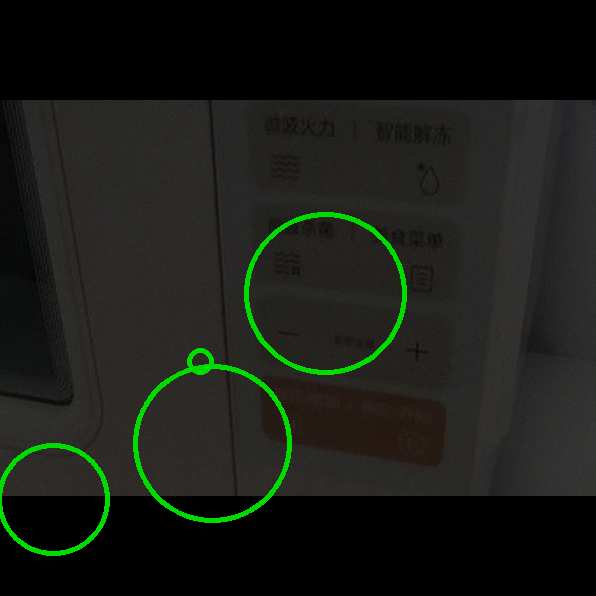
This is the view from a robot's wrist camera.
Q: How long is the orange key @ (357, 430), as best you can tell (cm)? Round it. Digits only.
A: 6
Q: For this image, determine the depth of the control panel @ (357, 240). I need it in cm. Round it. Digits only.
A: 18
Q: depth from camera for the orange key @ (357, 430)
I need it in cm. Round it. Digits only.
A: 21
